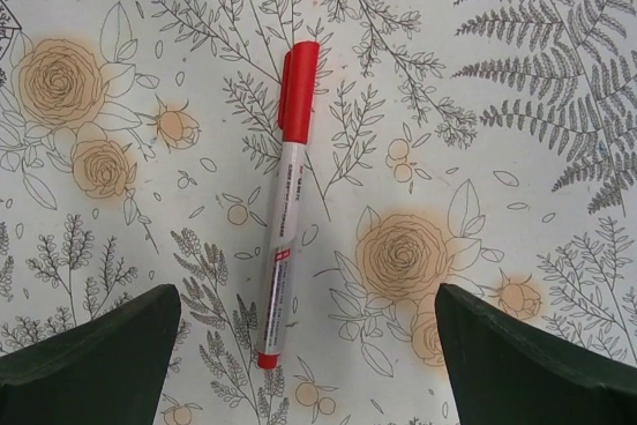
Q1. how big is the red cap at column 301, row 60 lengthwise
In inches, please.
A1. Best guess, 1.6 inches.

